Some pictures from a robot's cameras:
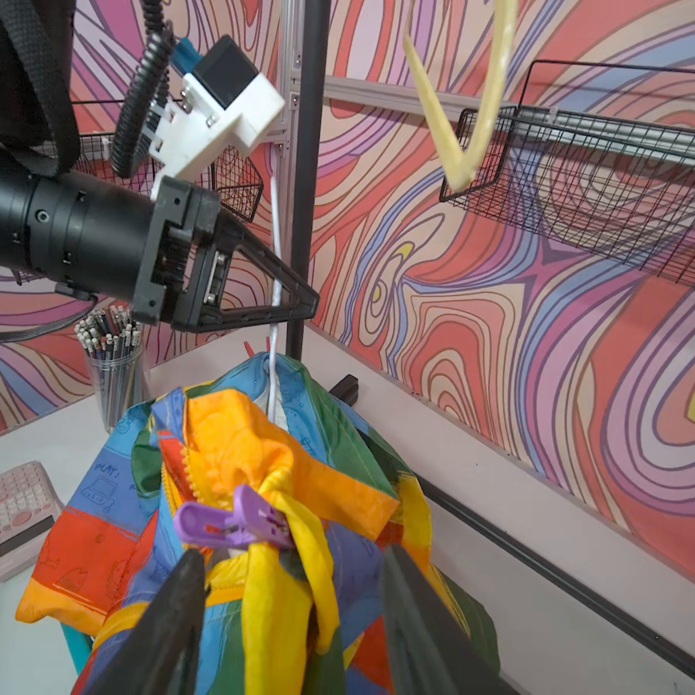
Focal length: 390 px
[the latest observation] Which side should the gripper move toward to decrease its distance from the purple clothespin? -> left
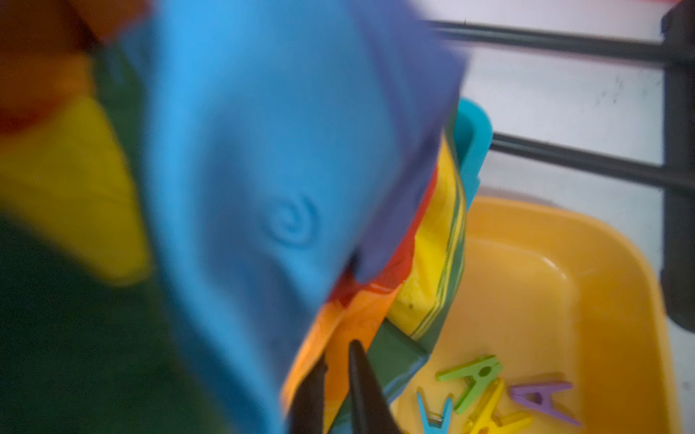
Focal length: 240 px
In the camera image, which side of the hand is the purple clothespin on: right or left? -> right
